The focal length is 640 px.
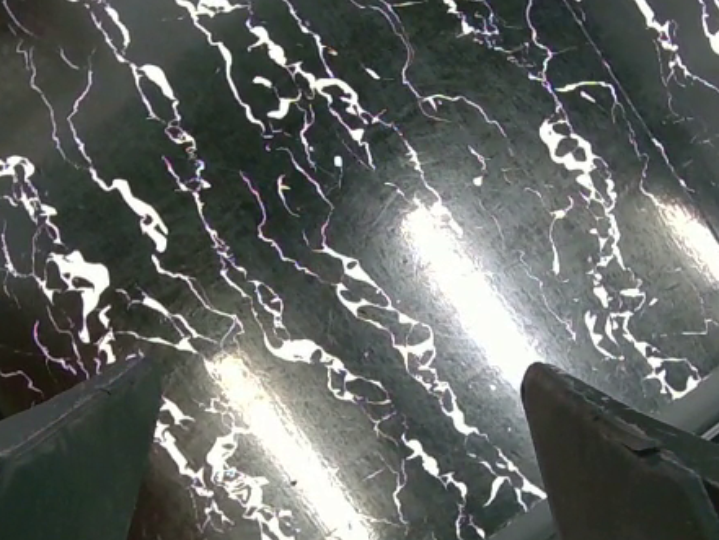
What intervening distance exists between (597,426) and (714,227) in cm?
37.6

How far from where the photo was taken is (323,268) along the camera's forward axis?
0.403 meters

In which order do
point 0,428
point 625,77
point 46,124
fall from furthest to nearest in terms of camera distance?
point 625,77 → point 46,124 → point 0,428

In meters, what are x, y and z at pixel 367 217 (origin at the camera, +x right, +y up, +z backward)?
(0.005, 0.033, -0.405)

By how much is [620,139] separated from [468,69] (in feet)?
0.359

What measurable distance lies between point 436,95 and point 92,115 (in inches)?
8.45

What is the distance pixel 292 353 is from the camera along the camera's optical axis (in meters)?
0.401

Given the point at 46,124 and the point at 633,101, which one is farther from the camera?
the point at 633,101

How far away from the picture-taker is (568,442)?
0.400ft

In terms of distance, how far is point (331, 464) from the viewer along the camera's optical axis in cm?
40.4

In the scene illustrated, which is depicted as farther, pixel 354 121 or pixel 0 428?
pixel 354 121

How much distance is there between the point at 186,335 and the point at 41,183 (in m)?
0.129

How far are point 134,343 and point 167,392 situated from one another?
0.037m

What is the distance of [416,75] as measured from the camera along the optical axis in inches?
16.04

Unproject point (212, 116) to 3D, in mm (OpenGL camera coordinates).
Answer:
(-91, 95, -397)

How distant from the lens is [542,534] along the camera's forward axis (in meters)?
0.418

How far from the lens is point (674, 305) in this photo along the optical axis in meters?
0.422

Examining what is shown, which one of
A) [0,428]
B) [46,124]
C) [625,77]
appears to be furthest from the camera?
[625,77]

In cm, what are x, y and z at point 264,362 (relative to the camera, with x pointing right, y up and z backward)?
(-6.0, -5.9, -40.0)

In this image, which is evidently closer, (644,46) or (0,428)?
(0,428)

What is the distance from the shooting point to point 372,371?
406 millimetres

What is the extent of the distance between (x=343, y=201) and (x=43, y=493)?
12.80 inches

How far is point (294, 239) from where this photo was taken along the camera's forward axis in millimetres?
402
